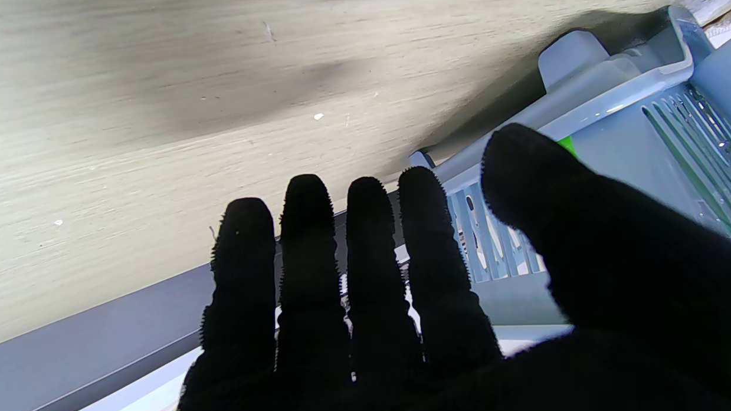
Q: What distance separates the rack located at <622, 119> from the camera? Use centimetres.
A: Its depth is about 21.2 cm.
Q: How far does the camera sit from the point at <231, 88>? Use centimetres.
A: Its depth is about 13.4 cm.
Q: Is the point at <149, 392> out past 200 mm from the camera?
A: yes
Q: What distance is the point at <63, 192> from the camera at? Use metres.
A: It's about 0.153 m away.
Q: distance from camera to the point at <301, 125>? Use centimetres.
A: Around 19.4 cm.
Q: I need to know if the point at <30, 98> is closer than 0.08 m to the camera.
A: no
